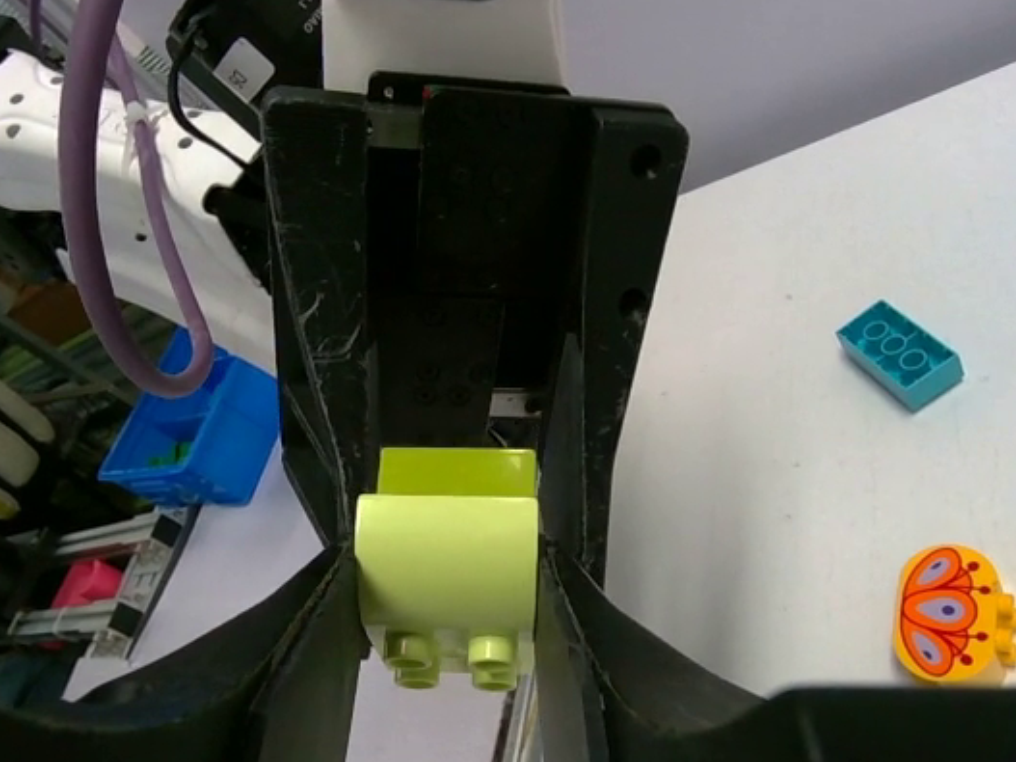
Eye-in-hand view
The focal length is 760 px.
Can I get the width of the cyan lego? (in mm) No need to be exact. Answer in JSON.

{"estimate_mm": 37}

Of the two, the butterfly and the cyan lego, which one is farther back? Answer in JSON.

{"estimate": "cyan lego"}

